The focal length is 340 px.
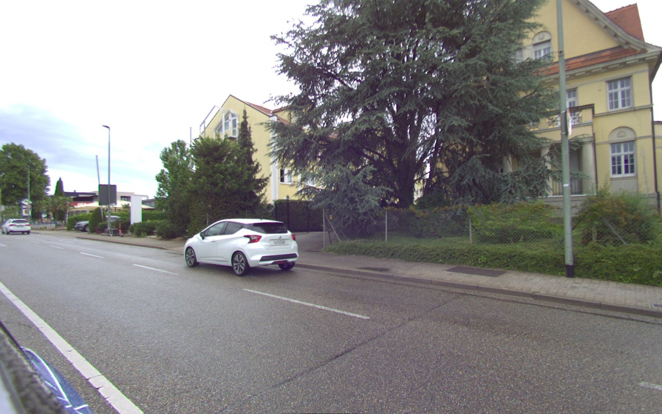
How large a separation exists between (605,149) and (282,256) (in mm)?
19112

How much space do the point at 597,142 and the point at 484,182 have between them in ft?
34.3

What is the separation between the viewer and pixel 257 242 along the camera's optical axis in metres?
8.21

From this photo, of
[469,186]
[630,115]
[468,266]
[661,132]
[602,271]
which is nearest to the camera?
[602,271]

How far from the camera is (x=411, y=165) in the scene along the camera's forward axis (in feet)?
51.4

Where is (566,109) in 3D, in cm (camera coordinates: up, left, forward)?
(212, -542, 775)

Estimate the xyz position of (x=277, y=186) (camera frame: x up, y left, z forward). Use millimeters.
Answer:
(1847, 4753, 33872)

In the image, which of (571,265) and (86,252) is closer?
(571,265)

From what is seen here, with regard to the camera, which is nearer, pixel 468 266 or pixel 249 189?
pixel 468 266

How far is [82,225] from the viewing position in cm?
3475

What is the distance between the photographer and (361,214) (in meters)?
12.3

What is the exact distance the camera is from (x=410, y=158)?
13.1 m

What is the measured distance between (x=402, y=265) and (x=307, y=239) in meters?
3.15

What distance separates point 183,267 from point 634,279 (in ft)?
36.9

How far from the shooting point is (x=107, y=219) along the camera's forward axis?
32476mm

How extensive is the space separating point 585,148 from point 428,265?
13082 mm

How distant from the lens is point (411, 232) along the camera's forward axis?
50.7ft

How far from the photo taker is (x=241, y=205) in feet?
66.7

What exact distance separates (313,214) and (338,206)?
43.0 feet

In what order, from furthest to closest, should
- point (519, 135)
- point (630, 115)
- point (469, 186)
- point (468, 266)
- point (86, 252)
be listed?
point (630, 115), point (86, 252), point (469, 186), point (519, 135), point (468, 266)

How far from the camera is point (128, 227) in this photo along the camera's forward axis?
26.9 meters

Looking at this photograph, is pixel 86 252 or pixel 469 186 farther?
pixel 86 252

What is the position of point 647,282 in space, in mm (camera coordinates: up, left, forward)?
(-1487, -6462, 6911)
